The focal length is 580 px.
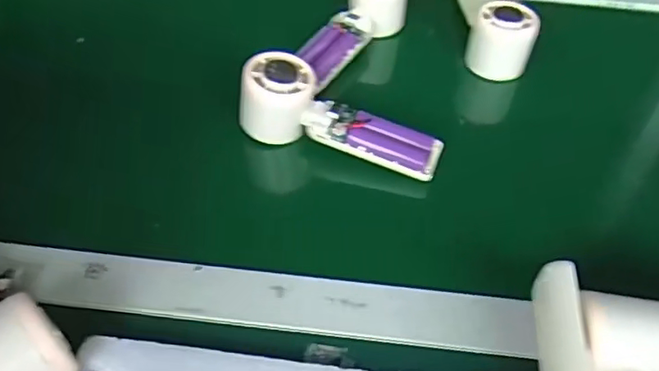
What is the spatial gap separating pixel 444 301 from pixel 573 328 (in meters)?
0.092

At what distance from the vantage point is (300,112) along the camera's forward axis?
1.512ft

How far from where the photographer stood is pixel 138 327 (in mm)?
350

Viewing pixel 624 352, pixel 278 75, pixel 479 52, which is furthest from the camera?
pixel 479 52

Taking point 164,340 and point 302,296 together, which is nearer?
point 164,340

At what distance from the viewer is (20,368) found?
296 mm

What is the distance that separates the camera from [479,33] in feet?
1.737

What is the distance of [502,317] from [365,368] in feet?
0.310

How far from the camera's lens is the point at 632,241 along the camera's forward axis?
81.9cm

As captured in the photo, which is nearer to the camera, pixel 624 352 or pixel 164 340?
pixel 624 352

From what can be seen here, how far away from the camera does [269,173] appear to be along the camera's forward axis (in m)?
0.509

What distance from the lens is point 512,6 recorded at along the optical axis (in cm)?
52.9

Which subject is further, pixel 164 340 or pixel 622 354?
pixel 164 340

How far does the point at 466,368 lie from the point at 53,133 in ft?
1.693

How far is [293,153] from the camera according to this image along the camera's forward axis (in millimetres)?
494

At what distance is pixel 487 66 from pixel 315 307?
0.970 ft

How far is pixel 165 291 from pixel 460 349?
19.1cm

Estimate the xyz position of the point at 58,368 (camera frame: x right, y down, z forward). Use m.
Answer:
(-0.147, 0.100, 0.313)

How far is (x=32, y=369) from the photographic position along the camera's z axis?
301 mm

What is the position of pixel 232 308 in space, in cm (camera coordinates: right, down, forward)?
(-6.2, 7.8, 36.7)

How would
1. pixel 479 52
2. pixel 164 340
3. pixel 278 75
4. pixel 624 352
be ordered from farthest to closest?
1. pixel 479 52
2. pixel 278 75
3. pixel 164 340
4. pixel 624 352

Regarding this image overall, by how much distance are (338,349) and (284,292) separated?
0.053 meters

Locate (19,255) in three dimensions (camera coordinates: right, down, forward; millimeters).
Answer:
(-211, 48, 391)
